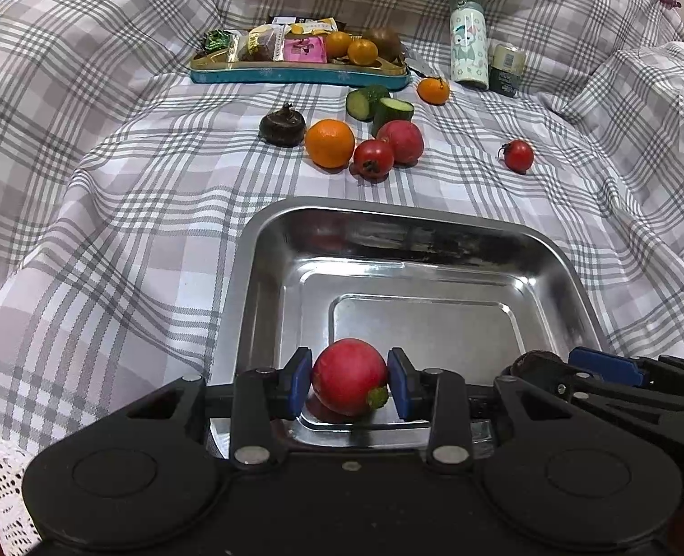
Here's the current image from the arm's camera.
> which is deeper the surface at <598, 165> or the surface at <344, 397>
the surface at <598, 165>
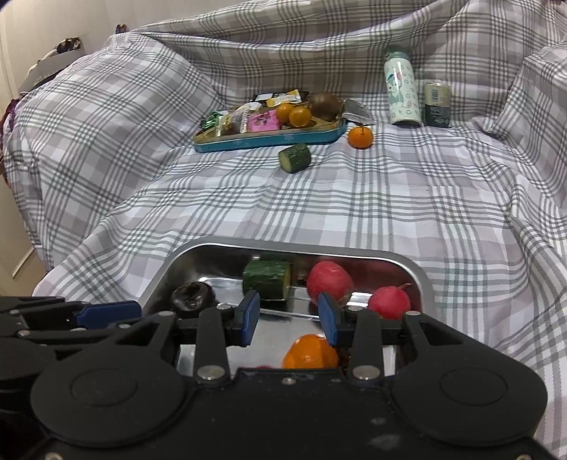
> which is deeper the surface at <78, 279> or the surface at <201, 367>
the surface at <78, 279>
